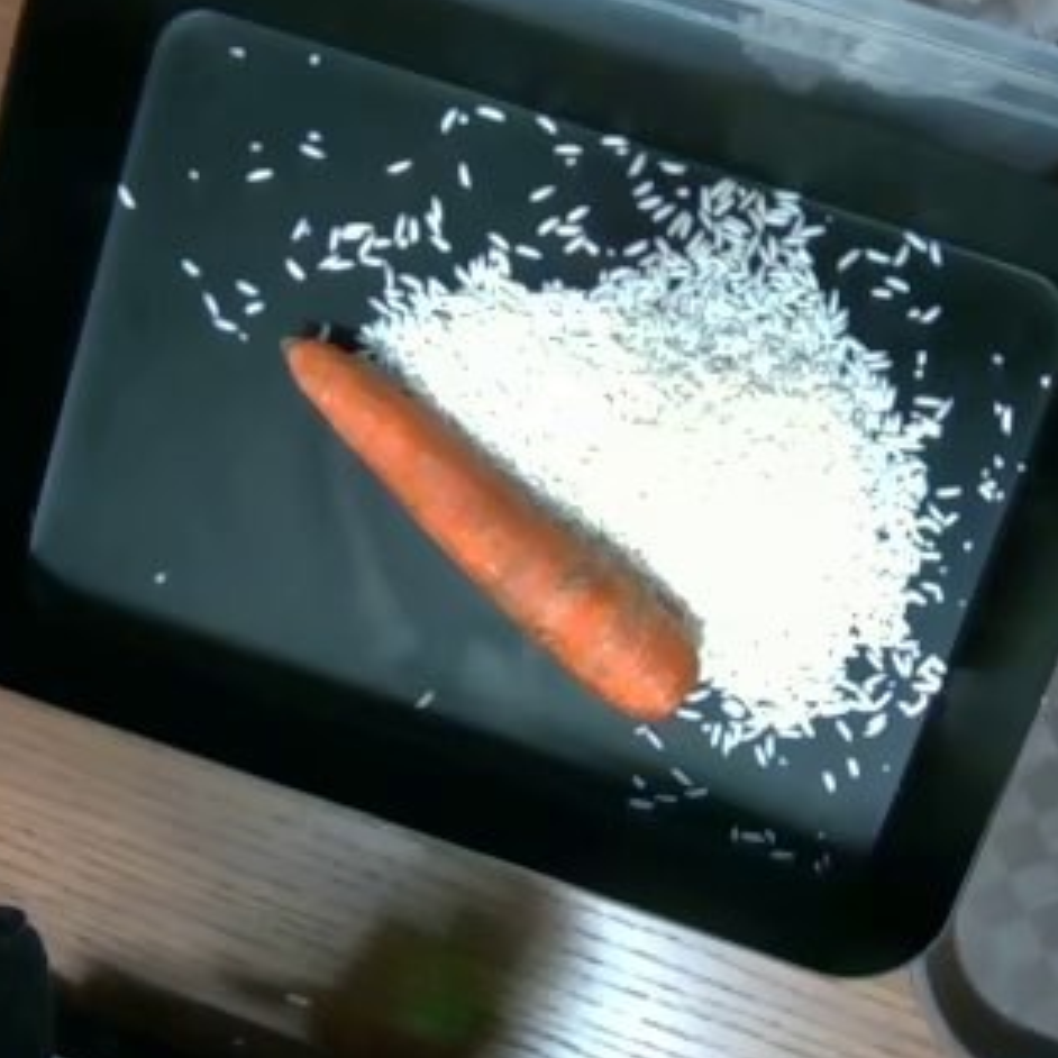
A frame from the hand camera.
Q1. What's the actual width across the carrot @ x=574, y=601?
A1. My estimate is 2.4 centimetres.

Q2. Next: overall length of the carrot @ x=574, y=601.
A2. around 13.3 centimetres

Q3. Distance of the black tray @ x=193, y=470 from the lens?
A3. The black tray @ x=193, y=470 sits about 29.7 centimetres away.

